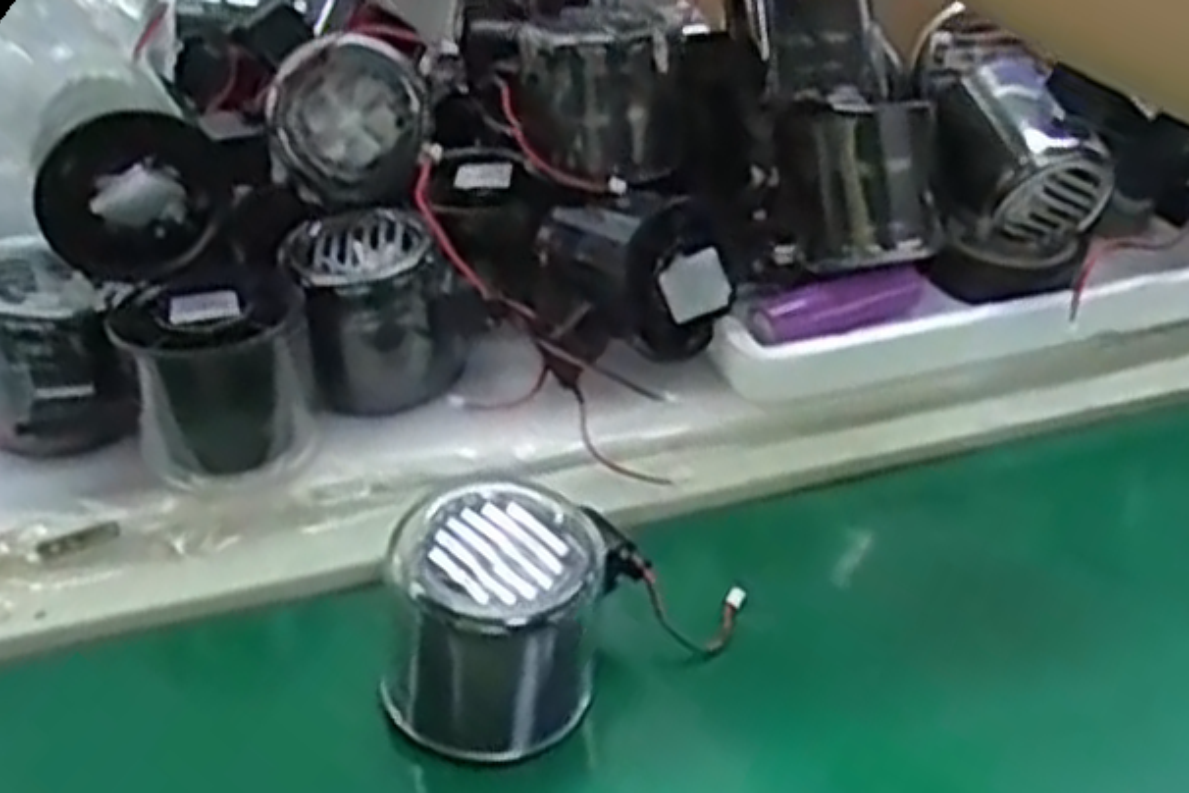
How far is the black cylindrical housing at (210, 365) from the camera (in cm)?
43.3
